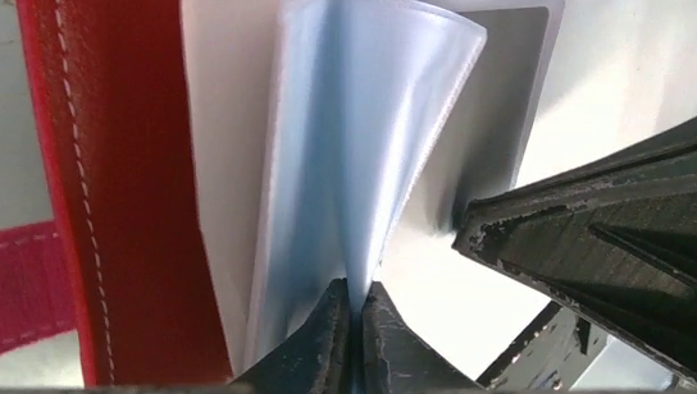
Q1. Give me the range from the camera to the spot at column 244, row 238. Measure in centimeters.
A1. 12.7 centimeters.

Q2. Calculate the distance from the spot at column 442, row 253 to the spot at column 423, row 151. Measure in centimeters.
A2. 9.0 centimeters.

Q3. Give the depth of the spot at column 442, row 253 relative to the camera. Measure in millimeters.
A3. 205 millimeters.

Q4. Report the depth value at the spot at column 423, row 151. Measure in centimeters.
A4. 12.2 centimeters.

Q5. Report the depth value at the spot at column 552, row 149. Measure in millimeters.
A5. 231 millimeters.

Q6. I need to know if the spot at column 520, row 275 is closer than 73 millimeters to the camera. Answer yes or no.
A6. No.

